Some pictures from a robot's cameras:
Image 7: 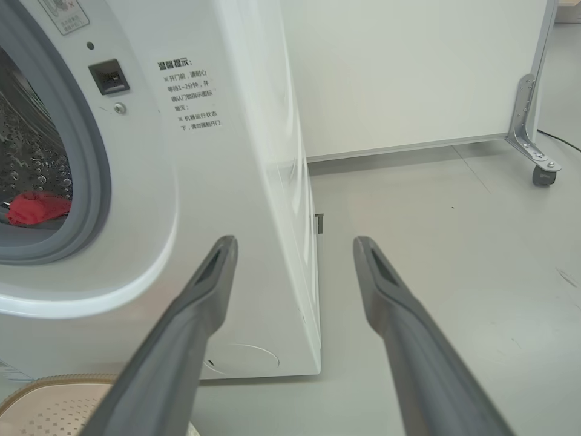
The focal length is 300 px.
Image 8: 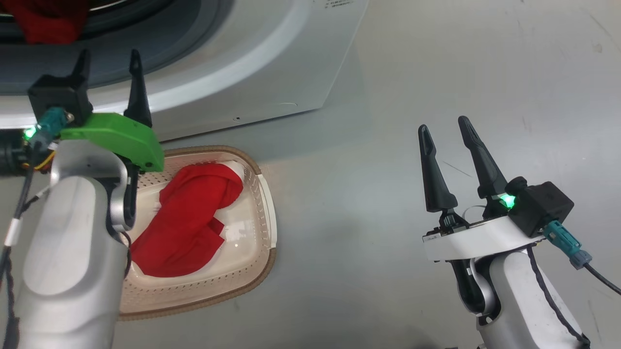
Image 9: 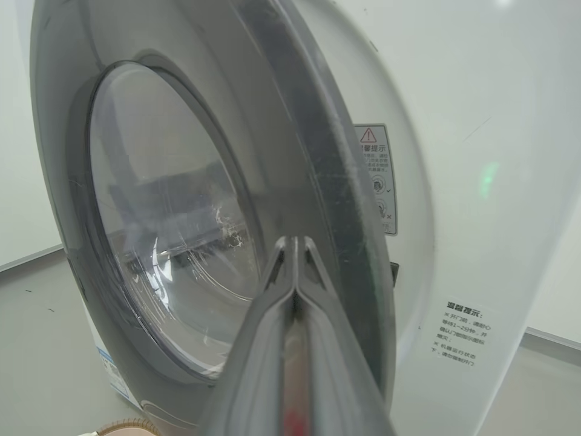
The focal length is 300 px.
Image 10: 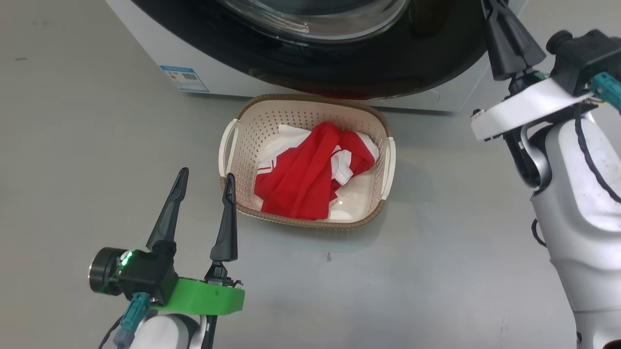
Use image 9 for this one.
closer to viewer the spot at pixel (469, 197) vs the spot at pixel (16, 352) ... the spot at pixel (469, 197)
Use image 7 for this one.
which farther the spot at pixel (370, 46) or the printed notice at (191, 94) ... the spot at pixel (370, 46)
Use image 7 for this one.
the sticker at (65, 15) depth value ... 7.5 inches
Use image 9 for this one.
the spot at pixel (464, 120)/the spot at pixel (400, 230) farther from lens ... the spot at pixel (400, 230)
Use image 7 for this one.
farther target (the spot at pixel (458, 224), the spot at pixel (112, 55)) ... the spot at pixel (458, 224)
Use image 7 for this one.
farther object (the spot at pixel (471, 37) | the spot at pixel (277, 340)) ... the spot at pixel (471, 37)
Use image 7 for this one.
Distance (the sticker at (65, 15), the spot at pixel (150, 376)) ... 9.6 inches
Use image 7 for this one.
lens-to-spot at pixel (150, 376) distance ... 2.2 inches
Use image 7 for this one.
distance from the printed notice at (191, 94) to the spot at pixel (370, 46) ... 26.2 inches
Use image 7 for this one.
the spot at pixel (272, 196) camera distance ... 9.9 inches
